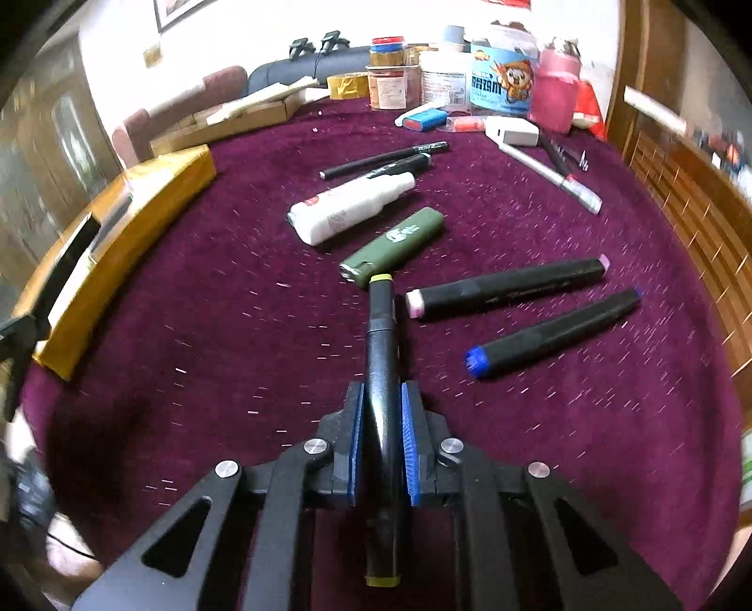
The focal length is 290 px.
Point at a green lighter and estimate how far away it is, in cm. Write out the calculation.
Location: (395, 245)
Edges: (384, 233), (403, 262)
Apparent size = √((403 - 384)² + (262 - 233)²) = 35 px
True size ≈ 2.2 cm
Depth = focal length · true size / apparent size = 290 · 2.2 / 35 = 18.2 cm
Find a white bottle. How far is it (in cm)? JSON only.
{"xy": [348, 207], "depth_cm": 18.1}
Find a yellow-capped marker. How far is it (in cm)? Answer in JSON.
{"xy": [383, 339], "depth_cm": 13.2}
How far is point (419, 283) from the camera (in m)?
0.167
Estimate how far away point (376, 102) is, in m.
0.363
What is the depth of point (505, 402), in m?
0.122
